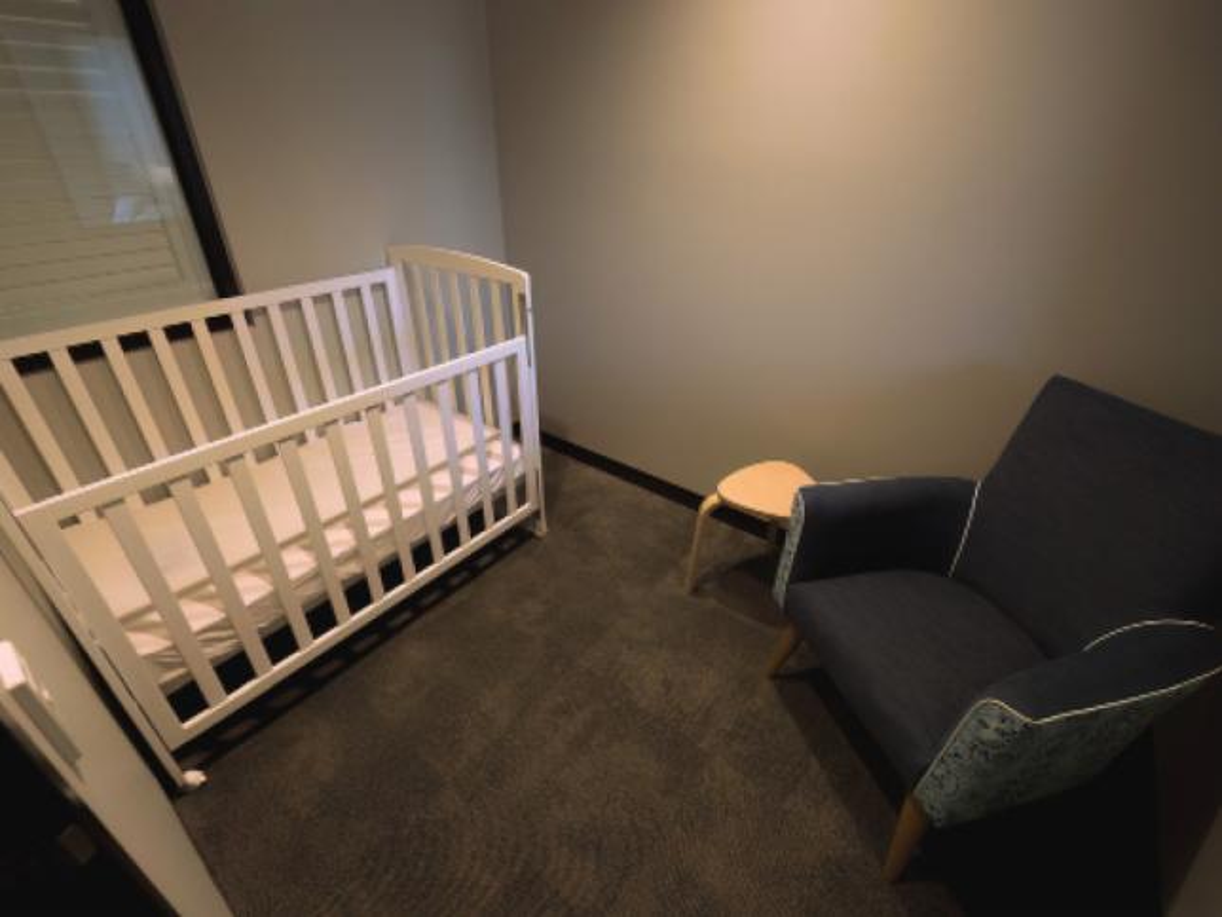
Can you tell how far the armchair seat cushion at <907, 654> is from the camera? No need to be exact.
Roughly 5 feet.

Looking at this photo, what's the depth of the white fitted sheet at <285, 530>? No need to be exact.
About 6 feet.

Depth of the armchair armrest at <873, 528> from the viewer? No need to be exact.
About 5 feet from the camera.

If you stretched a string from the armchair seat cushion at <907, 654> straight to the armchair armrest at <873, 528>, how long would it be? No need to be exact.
Straight line: 1 foot.

